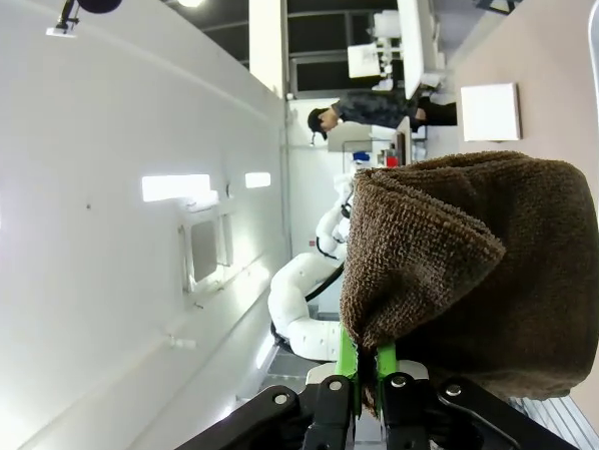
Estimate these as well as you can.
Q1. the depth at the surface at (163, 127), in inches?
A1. 103.5

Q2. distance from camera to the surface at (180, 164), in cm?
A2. 289.0

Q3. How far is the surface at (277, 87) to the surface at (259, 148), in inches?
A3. 56.7

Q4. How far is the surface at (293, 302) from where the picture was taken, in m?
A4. 1.004

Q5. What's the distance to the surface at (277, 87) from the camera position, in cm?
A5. 566.4

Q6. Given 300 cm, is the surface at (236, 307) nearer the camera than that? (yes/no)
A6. no

